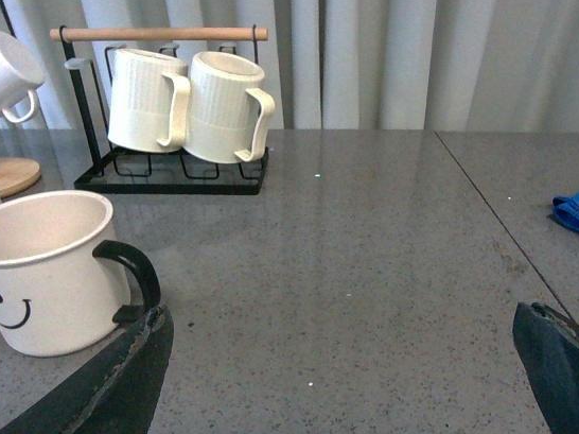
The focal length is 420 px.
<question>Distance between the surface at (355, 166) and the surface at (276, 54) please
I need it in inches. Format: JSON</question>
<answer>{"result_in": 9.7}</answer>
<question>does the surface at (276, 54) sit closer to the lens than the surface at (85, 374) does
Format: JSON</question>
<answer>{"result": false}</answer>
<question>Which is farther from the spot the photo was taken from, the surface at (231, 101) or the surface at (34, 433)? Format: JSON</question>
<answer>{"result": "surface at (231, 101)"}</answer>
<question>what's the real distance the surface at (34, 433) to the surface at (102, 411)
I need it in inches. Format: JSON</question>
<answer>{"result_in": 0.4}</answer>
